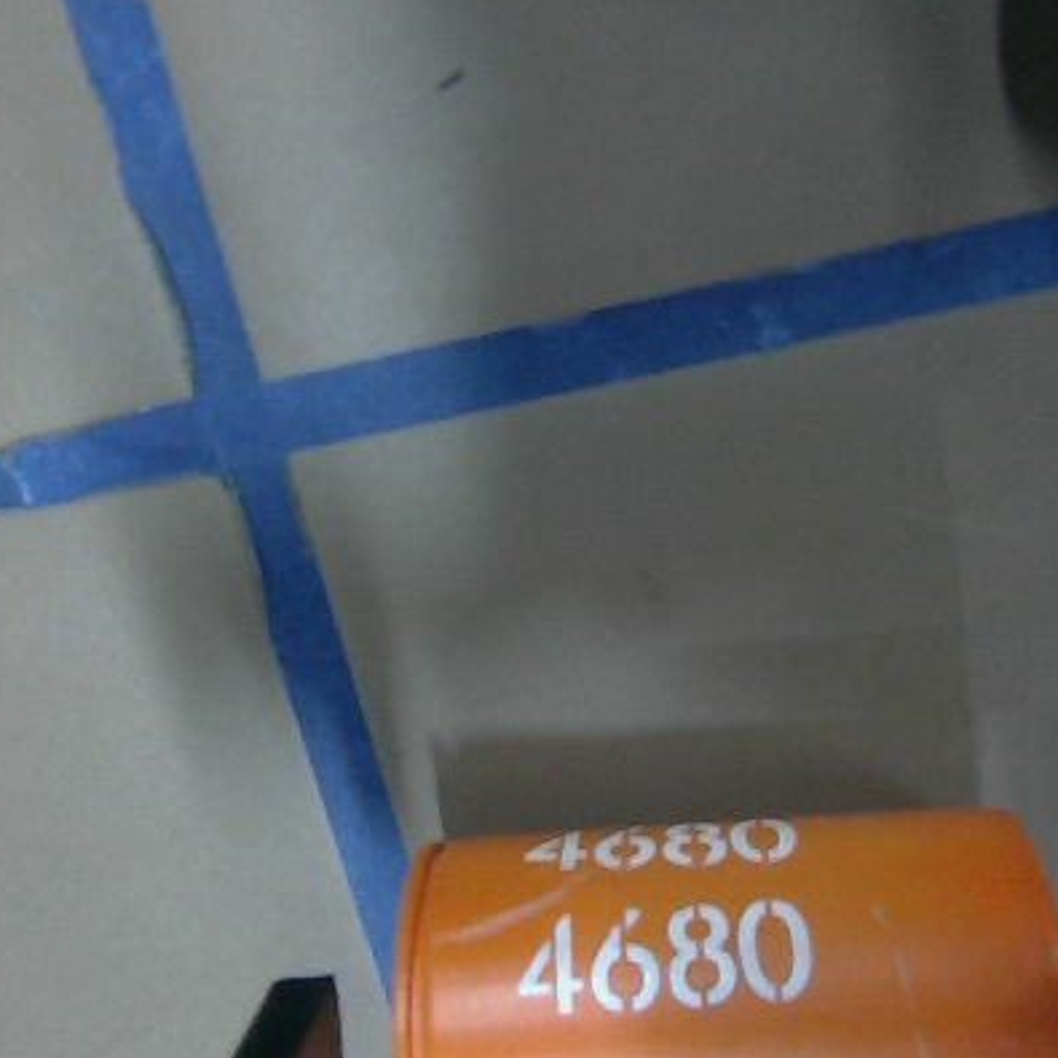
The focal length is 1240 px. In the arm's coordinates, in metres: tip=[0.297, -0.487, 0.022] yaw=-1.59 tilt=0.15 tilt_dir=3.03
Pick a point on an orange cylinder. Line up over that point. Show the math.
Orange cylinder: at (815, 1003)
Going straight down, the gripper lands at: (708, 999)
Error right in the image ≈ 0.012 m
Error up in the image ≈ 0.010 m
Image right, in the arm's axes = (cos(yaw), sin(yaw)) = (cos(-1.59), sin(-1.59)) = (-0.019, -1.000)
Image up, in the arm's axes = (-sin(yaw), cos(yaw)) = (1.000, -0.019)
Move = error right · image right + error up · image up = 0.012 · (-0.019, -1.000) + 0.010 · (1.000, -0.019) = (0.010, -0.012) m
Goal = tip + move = (0.297, -0.487) + (0.010, -0.012) = (0.307, -0.499) m
Length of the move = √(0.010² + (-0.012)²) = 0.016 m
Lined up already (within 0.02 m)? 0.016 < 0.02, so yes
